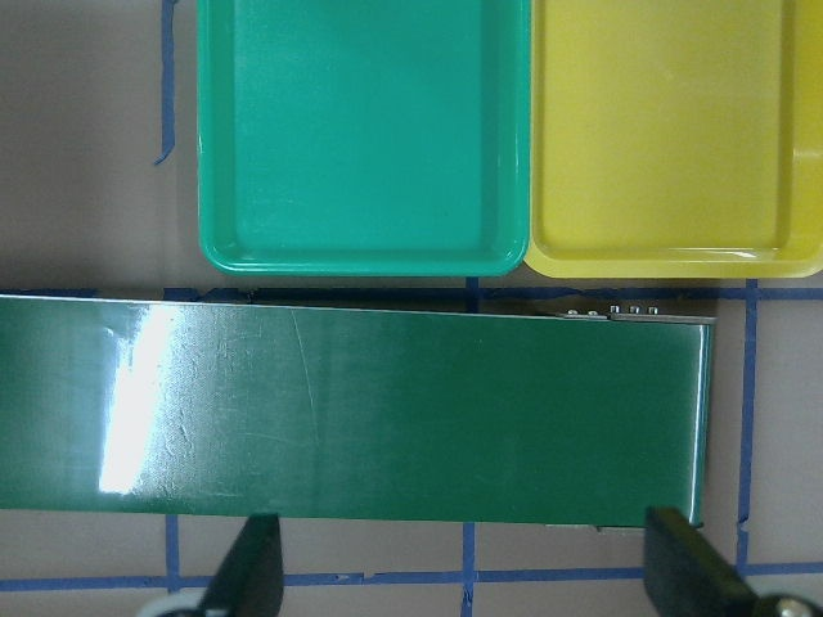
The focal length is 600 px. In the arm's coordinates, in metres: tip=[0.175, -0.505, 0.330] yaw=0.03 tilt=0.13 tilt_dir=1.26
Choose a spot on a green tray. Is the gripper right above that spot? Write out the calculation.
Green tray: pixel (364, 122)
Where the gripper would land: (417, 395)
Gap right in the image ≈ -0.034 m
Gap up in the image ≈ 0.210 m
Image right, in the arm's axes = (cos(yaw), sin(yaw)) = (cos(0.03), sin(0.03)) = (1.000, 0.030)
Image up, in the arm's axes = (-sin(yaw), cos(yaw)) = (-0.030, 1.000)
Move = gap right · image right + gap up · image up = -0.034 · (1.000, 0.030) + 0.210 · (-0.030, 1.000) = (-0.040, 0.209) m
New position = tip + move = (0.175, -0.505) + (-0.040, 0.209) = (0.135, -0.296) m
Distance to move = √((-0.040)² + 0.209²) = 0.213 m
Lined up (within 0.02 m)? 0.213 ≥ 0.02, so no
